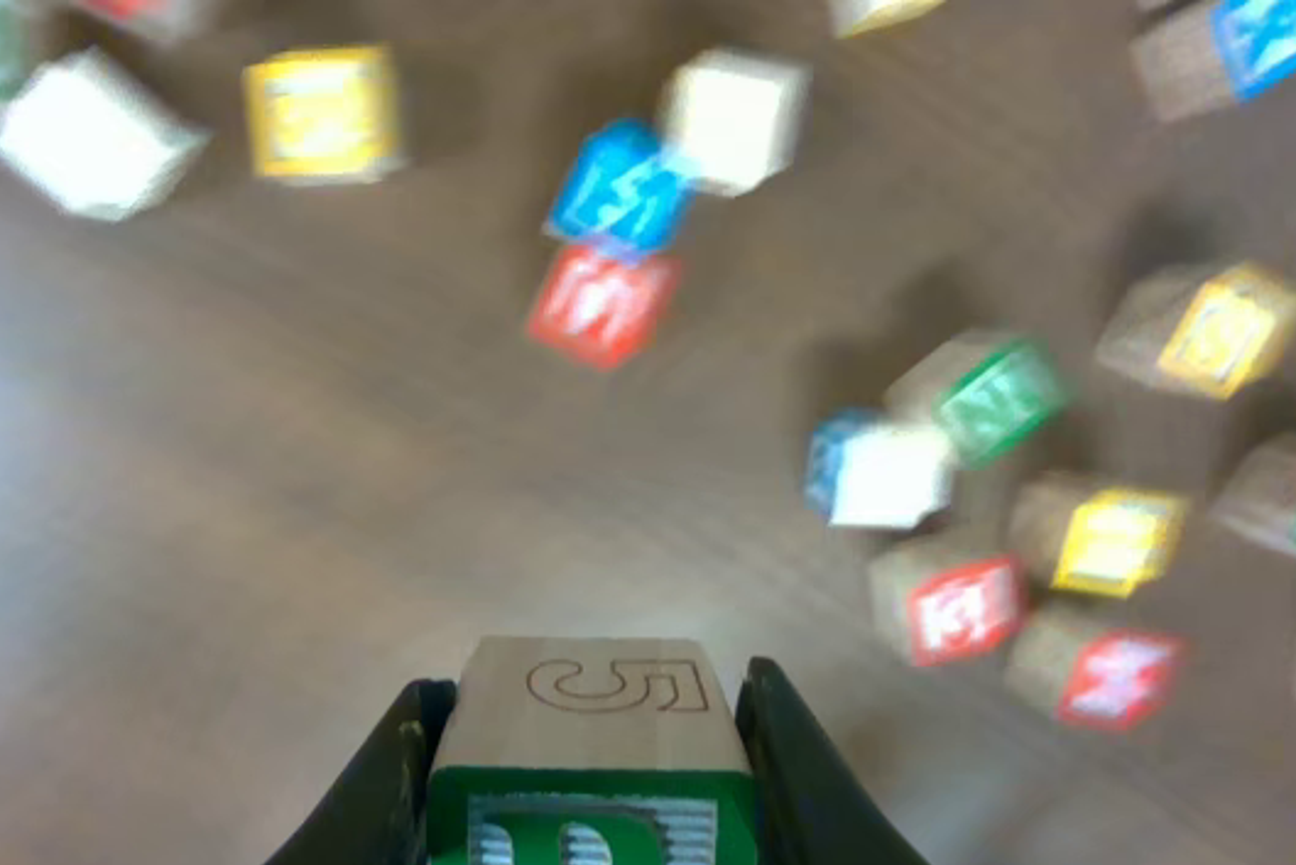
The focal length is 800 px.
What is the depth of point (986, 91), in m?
0.271
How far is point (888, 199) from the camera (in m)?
0.275
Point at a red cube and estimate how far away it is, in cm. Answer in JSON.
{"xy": [603, 295], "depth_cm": 24.3}
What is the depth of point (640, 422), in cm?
28.4
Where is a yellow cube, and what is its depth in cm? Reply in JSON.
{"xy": [319, 94], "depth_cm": 22.7}
